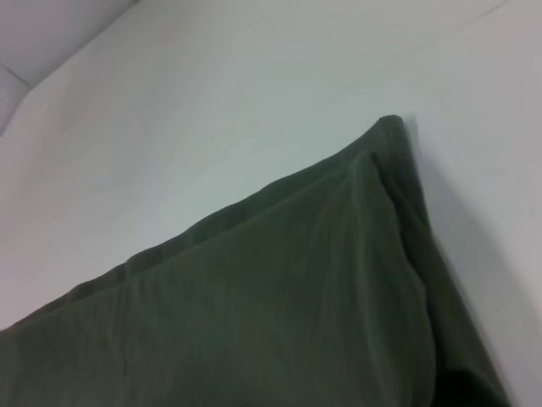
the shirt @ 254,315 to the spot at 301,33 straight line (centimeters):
31.5
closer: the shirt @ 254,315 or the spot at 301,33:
shirt @ 254,315
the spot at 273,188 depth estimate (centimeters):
39.4
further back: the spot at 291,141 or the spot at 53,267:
spot at 53,267
